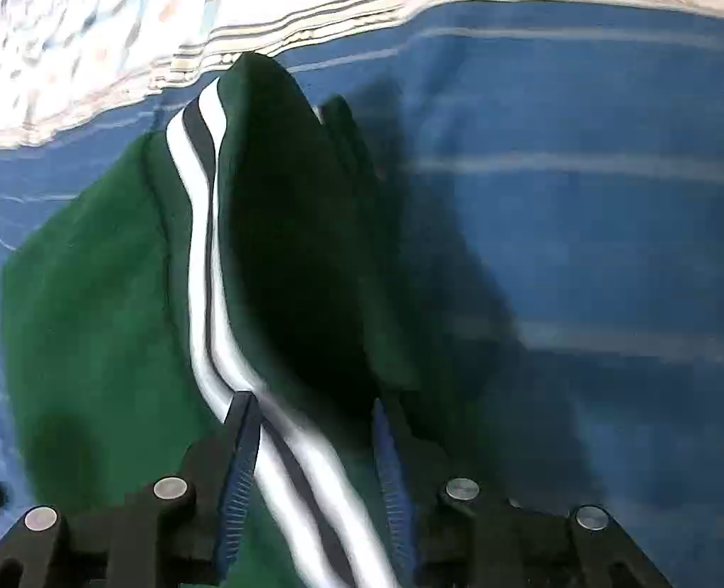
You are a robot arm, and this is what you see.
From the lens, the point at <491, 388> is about 18.1 centimeters away.
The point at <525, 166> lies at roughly 17.9 centimeters from the camera.
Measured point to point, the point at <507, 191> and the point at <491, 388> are 8.6 centimeters apart.
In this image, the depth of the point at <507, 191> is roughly 18.3 centimeters.
